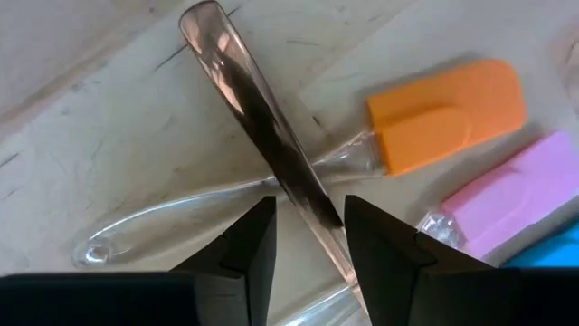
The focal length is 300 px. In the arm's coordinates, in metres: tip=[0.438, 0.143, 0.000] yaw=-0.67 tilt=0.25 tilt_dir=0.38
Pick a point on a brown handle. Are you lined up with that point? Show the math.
Brown handle: at (303, 196)
Spot straight below the gripper: (315, 209)
Error right in the picture ≈ -0.005 m
Error up in the picture ≈ 0.006 m
Picture right, in the arm's axes = (cos(yaw), sin(yaw)) = (cos(-0.67), sin(-0.67)) = (0.784, -0.621)
Picture up, in the arm's axes = (-sin(yaw), cos(yaw)) = (0.621, 0.784)
Move = error right × picture right + error up × picture up = -0.005 × (0.784, -0.621) + 0.006 × (0.621, 0.784) = (0.000, 0.008) m
Target = tip + move = (0.438, 0.143) + (0.000, 0.008) = (0.438, 0.151) m
Length of the move = √(0.000² + 0.008²) = 0.008 m
Lined up (within 0.02 m)? 0.008 < 0.02, so yes
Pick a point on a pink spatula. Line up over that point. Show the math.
Pink spatula: at (507, 189)
Spot straight below the gripper: (315, 209)
Error right in the picture ≈ 0.082 m
Error up in the picture ≈ 0.005 m
Picture right, in the arm's axes = (cos(yaw), sin(yaw)) = (cos(-0.67), sin(-0.67)) = (0.784, -0.621)
Picture up, in the arm's axes = (-sin(yaw), cos(yaw)) = (0.621, 0.784)
Move = error right × picture right + error up × picture up = 0.082 × (0.784, -0.621) + 0.005 × (0.621, 0.784) = (0.067, -0.047) m
Target = tip + move = (0.438, 0.143) + (0.067, -0.047) = (0.505, 0.096) m
Length of the move = √(0.067² + (-0.047)²) = 0.082 m
Lined up before the move (within 0.02 m)? 0.082 ≥ 0.02, so no
